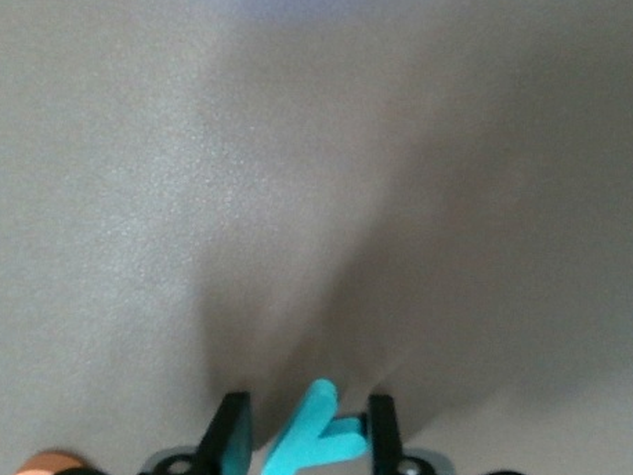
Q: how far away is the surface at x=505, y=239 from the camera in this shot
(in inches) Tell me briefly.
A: Relative to the camera, the surface at x=505, y=239 sits at a depth of 5.6 inches.
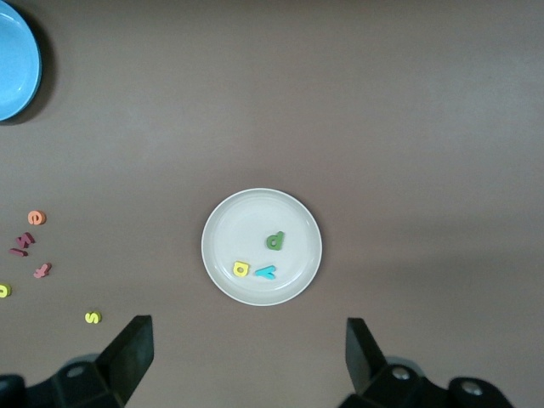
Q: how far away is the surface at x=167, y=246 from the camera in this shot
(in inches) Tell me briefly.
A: Relative to the camera, the surface at x=167, y=246 sits at a depth of 22.7 inches.
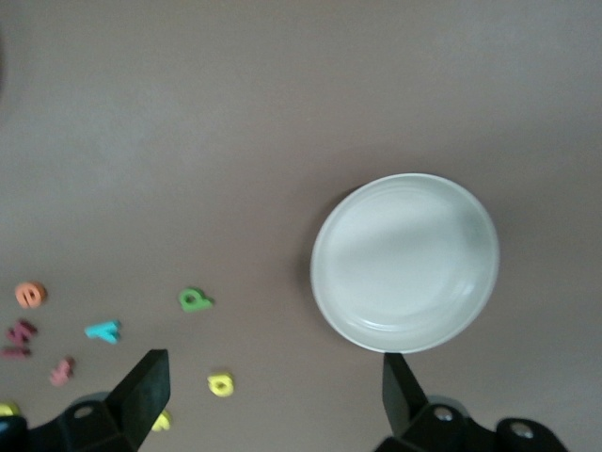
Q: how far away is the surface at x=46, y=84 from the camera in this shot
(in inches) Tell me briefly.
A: Relative to the camera, the surface at x=46, y=84 sits at a depth of 13.9 inches.
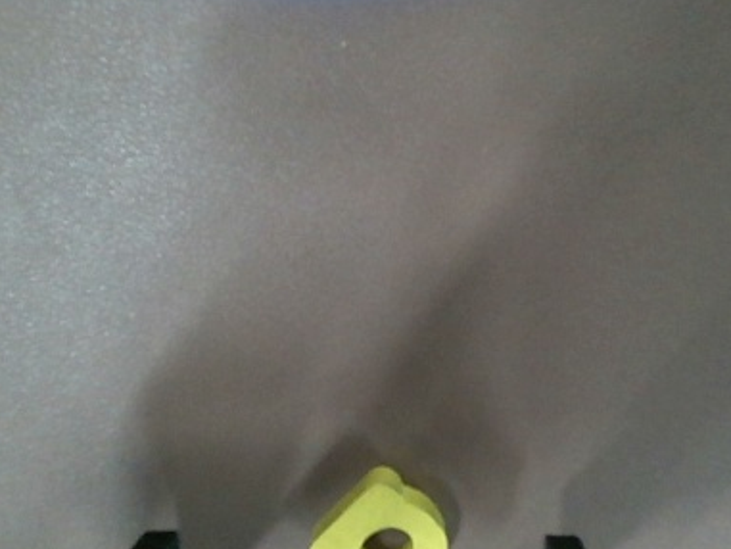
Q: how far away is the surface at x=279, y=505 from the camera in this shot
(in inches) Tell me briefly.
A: Relative to the camera, the surface at x=279, y=505 sits at a depth of 6.2 inches.
